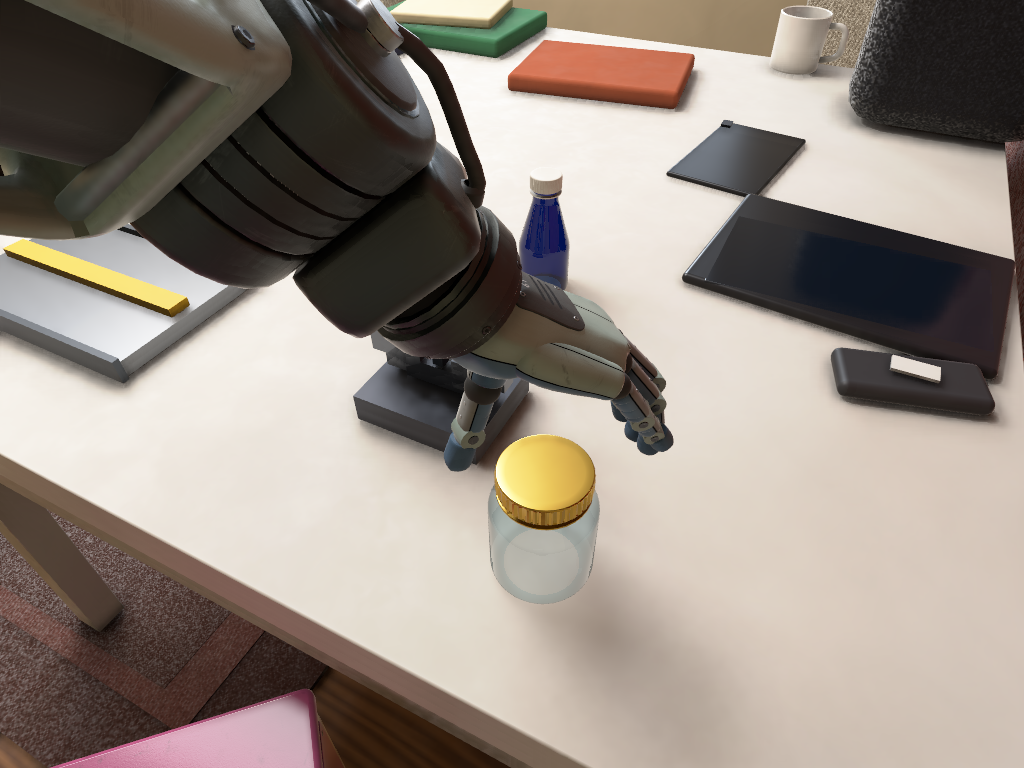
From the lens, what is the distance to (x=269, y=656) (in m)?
1.177

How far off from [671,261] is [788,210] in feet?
0.617

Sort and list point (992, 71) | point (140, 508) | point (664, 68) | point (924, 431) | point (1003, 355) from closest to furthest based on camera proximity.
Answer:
point (140, 508) → point (924, 431) → point (1003, 355) → point (992, 71) → point (664, 68)

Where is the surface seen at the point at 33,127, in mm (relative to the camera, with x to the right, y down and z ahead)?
(-95, -51, 133)

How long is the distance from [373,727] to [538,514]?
89.3cm

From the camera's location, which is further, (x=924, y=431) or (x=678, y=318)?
(x=678, y=318)

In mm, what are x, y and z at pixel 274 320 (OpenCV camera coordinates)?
(-249, -67, 696)

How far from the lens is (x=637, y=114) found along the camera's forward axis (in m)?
1.103

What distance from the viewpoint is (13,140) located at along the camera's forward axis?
0.444 ft

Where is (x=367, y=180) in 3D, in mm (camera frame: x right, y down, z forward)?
(-42, -59, 194)

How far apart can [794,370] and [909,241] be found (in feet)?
0.948

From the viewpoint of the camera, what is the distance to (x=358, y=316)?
0.236 metres

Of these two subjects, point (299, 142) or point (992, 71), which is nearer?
point (299, 142)

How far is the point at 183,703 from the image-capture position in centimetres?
111.4

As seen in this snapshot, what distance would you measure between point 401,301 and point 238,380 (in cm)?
45.3

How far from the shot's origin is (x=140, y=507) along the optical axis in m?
0.521

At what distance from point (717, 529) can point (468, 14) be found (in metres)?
1.231

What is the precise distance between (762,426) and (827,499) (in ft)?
0.277

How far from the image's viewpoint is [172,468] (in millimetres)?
549

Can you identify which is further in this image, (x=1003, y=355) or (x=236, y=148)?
(x=1003, y=355)

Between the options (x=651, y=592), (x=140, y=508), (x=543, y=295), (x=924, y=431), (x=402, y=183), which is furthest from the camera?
(x=924, y=431)

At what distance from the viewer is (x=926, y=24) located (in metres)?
0.930

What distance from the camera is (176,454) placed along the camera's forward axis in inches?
22.07
